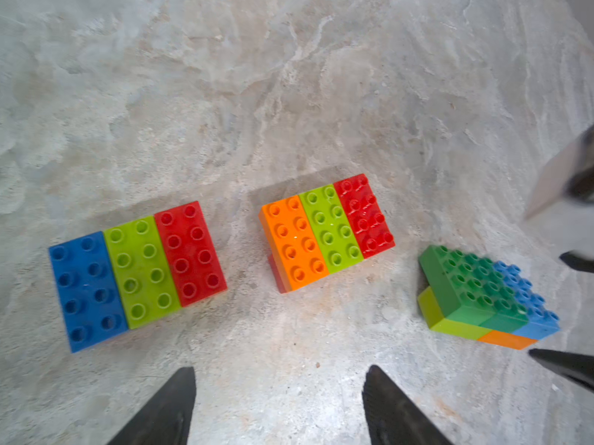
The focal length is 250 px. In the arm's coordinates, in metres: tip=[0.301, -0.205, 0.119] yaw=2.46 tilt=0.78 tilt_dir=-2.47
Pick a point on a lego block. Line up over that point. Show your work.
Lego block: at (92, 311)
Where the gripper would land: (251, 342)
Error right in the picture ≈ -0.099 m
Error up in the picture ≈ 0.022 m
Picture right, in the arm's axes = (cos(yaw), sin(yaw)) = (cos(2.46), sin(2.46)) = (-0.777, 0.630)
Picture up, in the arm's axes = (-sin(yaw), cos(yaw)) = (-0.630, -0.777)
Move = error right × picture right + error up × picture up = -0.099 × (-0.777, 0.630) + 0.022 × (-0.630, -0.777) = (0.063, -0.079) m
Target = tip + move = (0.301, -0.205) + (0.063, -0.079) = (0.364, -0.284) m
Distance to move = √(0.063² + (-0.079)²) = 0.101 m
Lined up already (within 0.02 m)? 0.101 ≥ 0.02, so no
